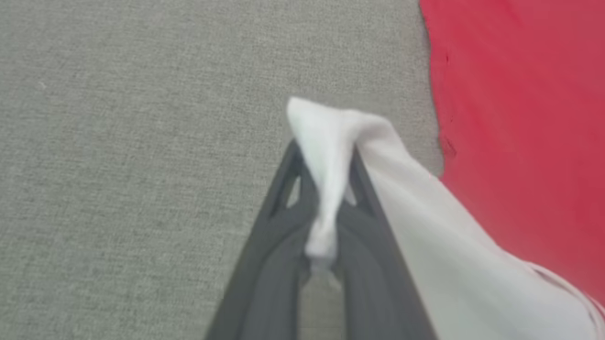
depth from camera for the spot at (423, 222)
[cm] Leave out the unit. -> 11.0
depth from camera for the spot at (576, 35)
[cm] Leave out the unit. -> 32.1
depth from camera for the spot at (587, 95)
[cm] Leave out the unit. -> 27.7
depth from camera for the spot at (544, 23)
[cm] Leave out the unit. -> 32.5
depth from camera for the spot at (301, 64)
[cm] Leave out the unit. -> 26.7
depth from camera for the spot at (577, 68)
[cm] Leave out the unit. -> 29.5
